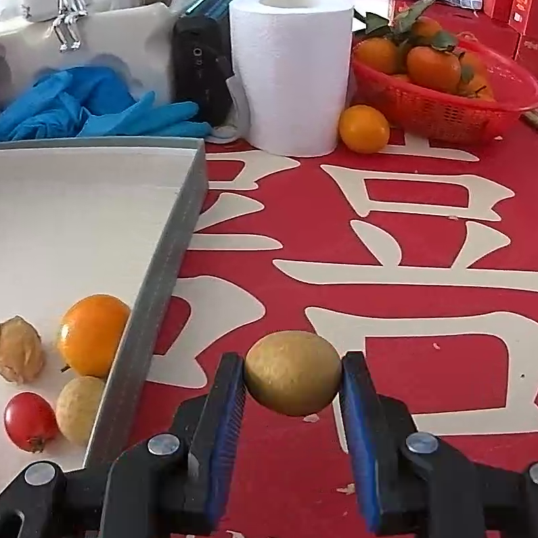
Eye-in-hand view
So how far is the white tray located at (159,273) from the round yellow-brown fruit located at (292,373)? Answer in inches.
3.6 inches
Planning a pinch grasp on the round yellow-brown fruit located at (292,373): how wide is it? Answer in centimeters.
2.6 centimeters
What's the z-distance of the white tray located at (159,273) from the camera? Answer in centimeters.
17.1 centimeters
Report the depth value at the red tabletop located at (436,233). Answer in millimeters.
227 millimeters
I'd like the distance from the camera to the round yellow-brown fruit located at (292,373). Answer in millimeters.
104 millimeters
